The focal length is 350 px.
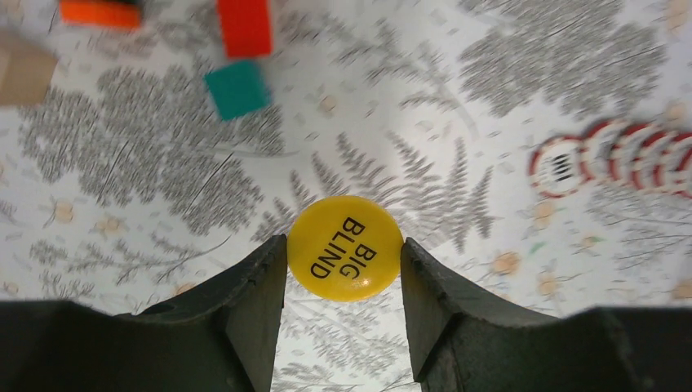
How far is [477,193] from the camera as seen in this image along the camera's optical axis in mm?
226

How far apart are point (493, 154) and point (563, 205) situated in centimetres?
6.2

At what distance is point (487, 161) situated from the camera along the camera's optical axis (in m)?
0.219

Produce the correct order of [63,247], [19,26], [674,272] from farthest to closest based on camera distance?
[674,272]
[63,247]
[19,26]

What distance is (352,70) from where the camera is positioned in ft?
0.656

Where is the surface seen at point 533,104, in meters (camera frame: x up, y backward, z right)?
(0.057, -0.209, 0.111)

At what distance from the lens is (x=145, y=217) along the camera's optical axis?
0.223 meters

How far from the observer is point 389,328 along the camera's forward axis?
0.255m

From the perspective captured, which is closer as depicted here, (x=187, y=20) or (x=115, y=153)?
(x=187, y=20)

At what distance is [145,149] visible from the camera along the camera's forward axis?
0.210 m

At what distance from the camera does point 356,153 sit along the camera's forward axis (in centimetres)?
21.5

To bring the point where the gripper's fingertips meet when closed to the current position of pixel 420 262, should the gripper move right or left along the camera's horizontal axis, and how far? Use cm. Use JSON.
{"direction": "right", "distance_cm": 2.5}

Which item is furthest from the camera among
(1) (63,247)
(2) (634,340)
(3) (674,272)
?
(3) (674,272)

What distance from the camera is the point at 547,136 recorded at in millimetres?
215

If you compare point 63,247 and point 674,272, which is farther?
point 674,272

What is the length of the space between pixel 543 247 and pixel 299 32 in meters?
0.210

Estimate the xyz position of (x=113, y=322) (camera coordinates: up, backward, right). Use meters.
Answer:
(-0.015, -0.042, -0.028)

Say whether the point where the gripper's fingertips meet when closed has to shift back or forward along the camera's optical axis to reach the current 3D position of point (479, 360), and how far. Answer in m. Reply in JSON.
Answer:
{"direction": "back", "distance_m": 0.089}

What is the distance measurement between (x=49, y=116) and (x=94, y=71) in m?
0.040

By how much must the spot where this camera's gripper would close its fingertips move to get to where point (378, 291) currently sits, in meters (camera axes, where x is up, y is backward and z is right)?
(-0.021, -0.004, 0.015)

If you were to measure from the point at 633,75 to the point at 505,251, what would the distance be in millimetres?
129

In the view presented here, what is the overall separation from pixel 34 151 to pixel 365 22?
21.0 cm

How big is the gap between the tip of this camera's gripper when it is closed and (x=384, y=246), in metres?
0.018

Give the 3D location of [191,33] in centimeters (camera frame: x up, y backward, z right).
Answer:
(9.1, -19.1, -8.6)

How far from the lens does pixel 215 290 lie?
0.087 meters

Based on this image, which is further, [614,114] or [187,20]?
[614,114]

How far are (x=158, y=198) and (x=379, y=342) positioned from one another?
182 mm
